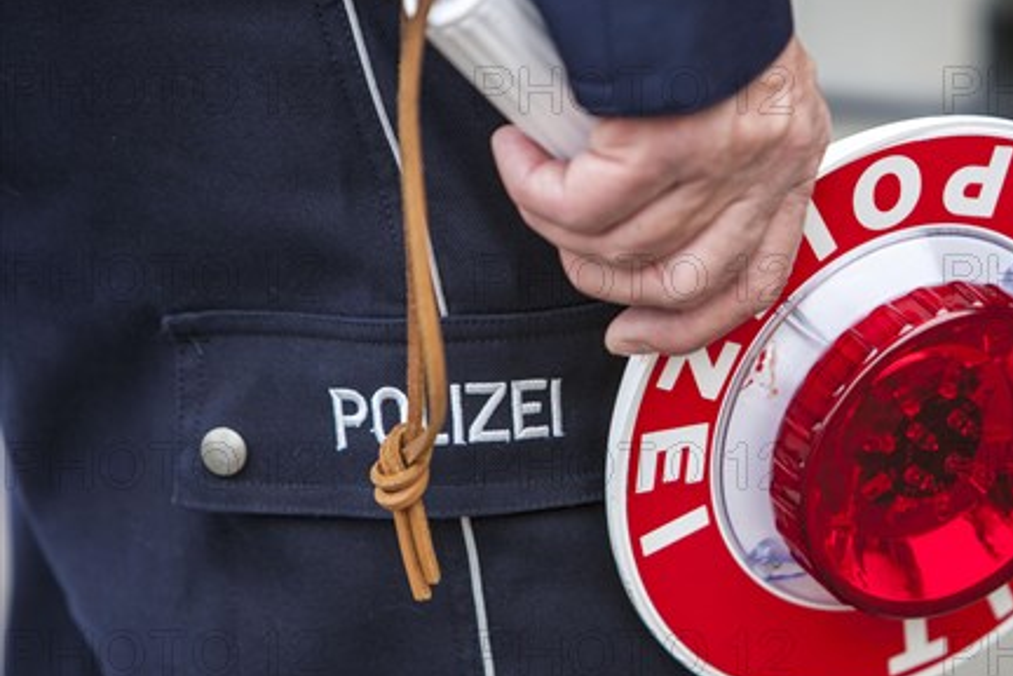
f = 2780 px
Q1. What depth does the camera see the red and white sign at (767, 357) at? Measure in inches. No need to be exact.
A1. Its depth is about 28 in.

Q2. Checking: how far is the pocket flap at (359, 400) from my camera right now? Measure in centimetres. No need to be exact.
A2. Looks like 72 cm.

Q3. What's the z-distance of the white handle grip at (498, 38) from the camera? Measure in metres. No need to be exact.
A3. Approximately 0.64 m.

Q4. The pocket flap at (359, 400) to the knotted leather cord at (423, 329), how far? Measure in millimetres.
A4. Roughly 64 mm.

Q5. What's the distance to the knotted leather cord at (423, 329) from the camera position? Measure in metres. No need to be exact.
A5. 0.66 m from the camera.

